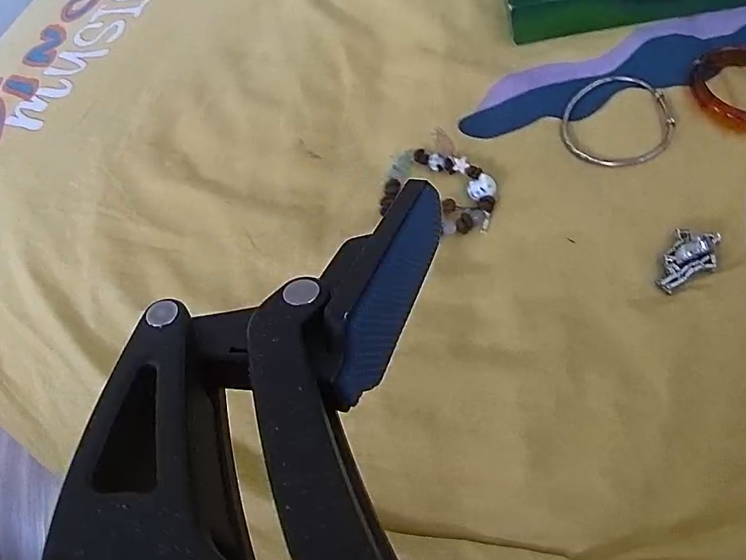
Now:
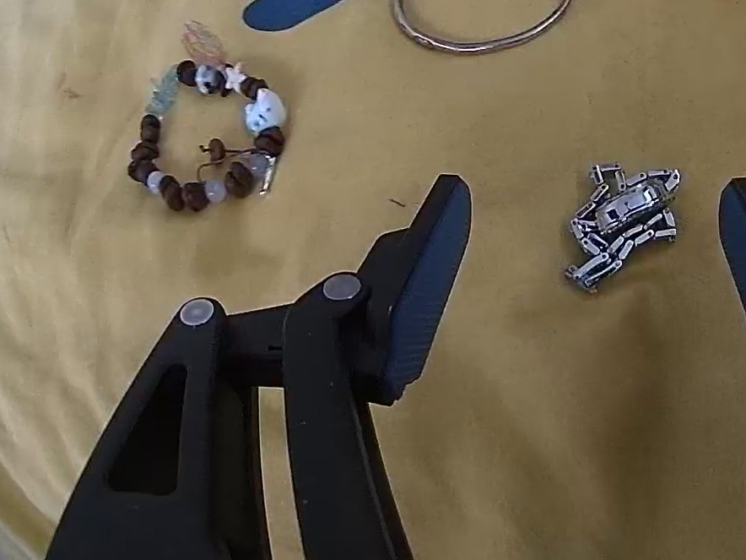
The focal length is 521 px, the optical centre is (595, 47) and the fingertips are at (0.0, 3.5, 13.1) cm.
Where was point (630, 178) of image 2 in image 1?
[694, 236]
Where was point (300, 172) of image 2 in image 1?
[506, 222]
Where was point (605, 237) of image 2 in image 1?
[678, 265]
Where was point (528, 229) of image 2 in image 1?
[638, 257]
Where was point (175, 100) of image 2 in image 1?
[409, 172]
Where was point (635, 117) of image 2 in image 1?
[699, 207]
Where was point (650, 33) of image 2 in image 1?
[712, 161]
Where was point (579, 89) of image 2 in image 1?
[670, 190]
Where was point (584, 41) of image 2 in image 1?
[675, 164]
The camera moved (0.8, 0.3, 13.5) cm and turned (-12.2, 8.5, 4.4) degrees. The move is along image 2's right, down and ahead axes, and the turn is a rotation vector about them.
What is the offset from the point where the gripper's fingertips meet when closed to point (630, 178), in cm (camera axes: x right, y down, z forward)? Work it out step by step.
Match in image 1: (694, 236)
Lens distortion: too large to triangulate
Depth by eye ≈ 13.8 cm
Right of the camera = (x − centre x) × depth / focal length = (630 − 595) × 13.8 / 521 = 0.9 cm
Down from the camera = (y − centre y) × depth / focal length = (178 − 47) × 13.8 / 521 = 3.5 cm
From the fingertips = (right, down, depth) − fingertips = (0.9, 3.5, 13.8) − (0.0, 3.5, 13.1) = (0.9, 0.0, 0.7) cm
Between the fingers? maybe
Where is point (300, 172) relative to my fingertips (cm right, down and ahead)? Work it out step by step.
Match in image 1: (506, 222)
Lens distortion: too large to triangulate
Depth by eye ≈ 13.8 cm
Right of the camera ≈ -9.1 cm
Down from the camera ≈ 3.8 cm
From the fingertips = (right, down, depth) − fingertips = (-9.1, 3.8, 13.8) − (0.0, 3.5, 13.1) = (-9.1, 0.3, 0.7) cm
Between the fingers? no
